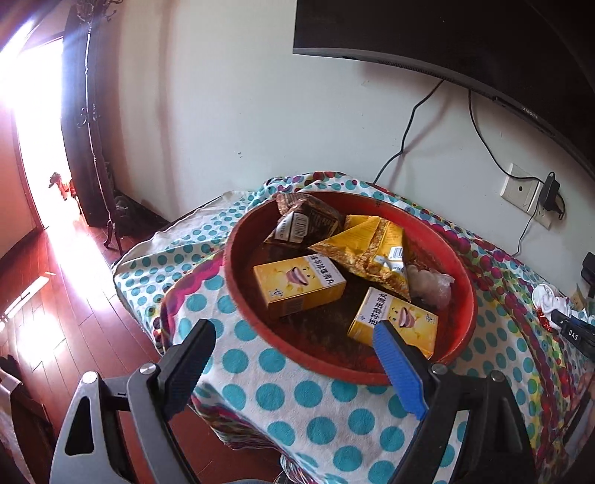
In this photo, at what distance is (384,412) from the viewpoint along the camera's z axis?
15.6 centimetres

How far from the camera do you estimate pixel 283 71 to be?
45.9cm

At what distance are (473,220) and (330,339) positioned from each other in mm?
463

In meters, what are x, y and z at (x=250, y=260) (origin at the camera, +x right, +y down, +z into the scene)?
(-0.056, 0.004, 0.292)

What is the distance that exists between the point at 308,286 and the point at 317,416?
0.124 meters

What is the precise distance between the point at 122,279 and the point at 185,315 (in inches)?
13.84

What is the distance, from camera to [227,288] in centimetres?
20.5

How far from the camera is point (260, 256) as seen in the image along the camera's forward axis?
0.300 metres

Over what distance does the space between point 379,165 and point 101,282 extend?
1.416 meters

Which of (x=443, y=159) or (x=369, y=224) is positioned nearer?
(x=369, y=224)

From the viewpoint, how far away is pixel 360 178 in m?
0.529

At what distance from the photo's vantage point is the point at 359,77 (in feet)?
1.260

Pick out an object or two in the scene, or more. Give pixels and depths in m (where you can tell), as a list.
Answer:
- crumpled plastic wrap (431, 283): 0.236 m
- brown packet (305, 220): 0.272 m
- round red tray (237, 238): 0.275 m
- yellow snack bag (372, 246): 0.256 m
- monitor (465, 45)

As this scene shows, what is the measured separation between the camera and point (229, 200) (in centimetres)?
72.4

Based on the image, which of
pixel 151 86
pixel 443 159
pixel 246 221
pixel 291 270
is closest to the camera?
pixel 291 270

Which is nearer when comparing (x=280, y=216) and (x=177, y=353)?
(x=177, y=353)

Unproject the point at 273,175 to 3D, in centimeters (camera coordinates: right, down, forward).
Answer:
(-6.3, -25.0, 67.0)

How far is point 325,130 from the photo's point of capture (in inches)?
19.92
